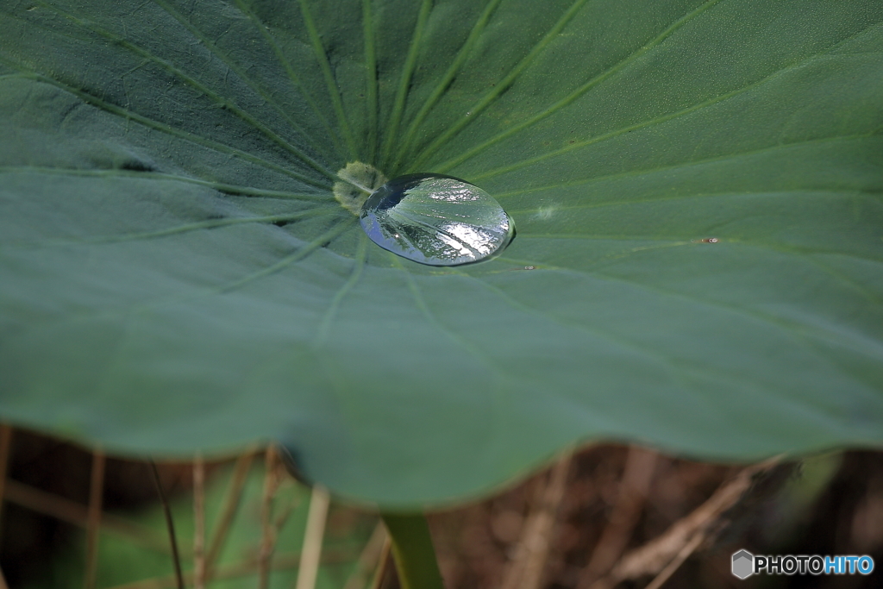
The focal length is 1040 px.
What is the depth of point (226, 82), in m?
0.333
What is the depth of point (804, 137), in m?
0.317
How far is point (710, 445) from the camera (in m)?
0.213
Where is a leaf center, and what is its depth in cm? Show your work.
Location: (357, 184)
Edges: (340, 205), (372, 166)
Size in pixels = √((372 − 340)² + (205 − 166)²) = 50 px
Physical size ≈ 1.7 cm
Distance = focal length × physical size / size in pixels = 1040 × 1.7 / 50 = 35.4 cm
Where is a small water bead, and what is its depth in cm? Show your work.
Location: (435, 220)
Edges: (363, 209), (513, 230)
Size in pixels = √((513 − 363)² + (230 − 209)²) = 151 px
Physical size ≈ 4.7 cm
Distance = focal length × physical size / size in pixels = 1040 × 4.7 / 151 = 32.4 cm
